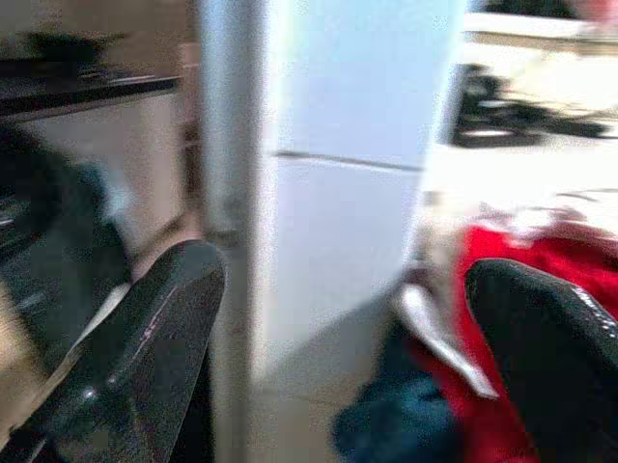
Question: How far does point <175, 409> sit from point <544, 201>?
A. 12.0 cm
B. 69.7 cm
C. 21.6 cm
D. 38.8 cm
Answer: D

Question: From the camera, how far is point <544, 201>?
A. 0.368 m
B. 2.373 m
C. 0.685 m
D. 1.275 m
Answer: A

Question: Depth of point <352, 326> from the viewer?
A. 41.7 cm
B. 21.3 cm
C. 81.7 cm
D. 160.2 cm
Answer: A

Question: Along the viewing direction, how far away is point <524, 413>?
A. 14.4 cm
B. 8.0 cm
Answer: B

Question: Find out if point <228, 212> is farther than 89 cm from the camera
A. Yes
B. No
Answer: B

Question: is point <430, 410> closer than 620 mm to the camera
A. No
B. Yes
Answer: B

